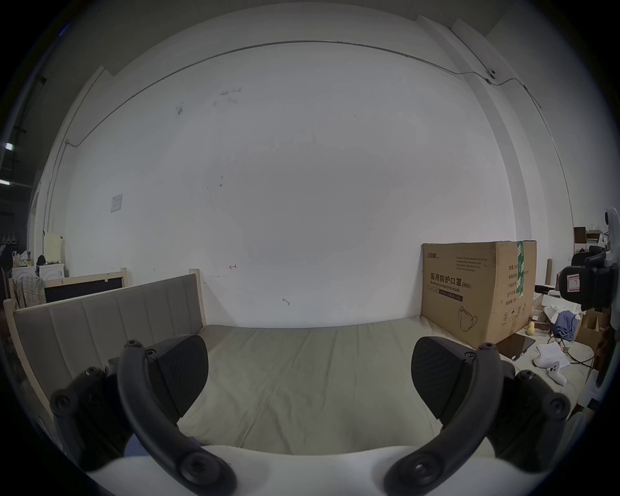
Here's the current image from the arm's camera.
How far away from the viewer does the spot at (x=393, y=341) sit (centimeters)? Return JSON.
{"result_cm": 79.6}
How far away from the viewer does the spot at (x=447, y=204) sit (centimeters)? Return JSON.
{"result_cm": 109.8}
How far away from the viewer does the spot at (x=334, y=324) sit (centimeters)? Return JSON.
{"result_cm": 110.1}
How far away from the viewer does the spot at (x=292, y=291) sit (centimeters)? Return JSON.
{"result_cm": 110.3}
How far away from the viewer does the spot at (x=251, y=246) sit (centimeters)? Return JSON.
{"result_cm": 110.3}
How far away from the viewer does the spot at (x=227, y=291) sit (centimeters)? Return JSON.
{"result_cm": 109.9}
